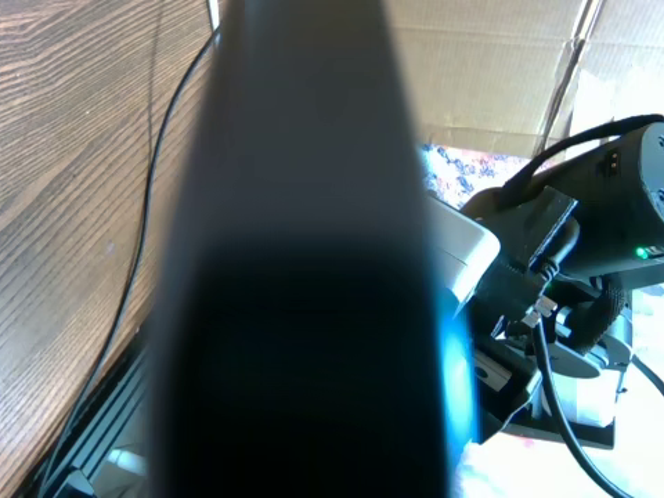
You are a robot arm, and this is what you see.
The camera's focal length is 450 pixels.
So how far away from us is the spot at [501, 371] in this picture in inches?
approximately 7.7 inches
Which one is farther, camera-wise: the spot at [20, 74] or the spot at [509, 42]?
the spot at [509, 42]
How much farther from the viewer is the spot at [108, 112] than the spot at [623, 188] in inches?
approximately 5.8 inches
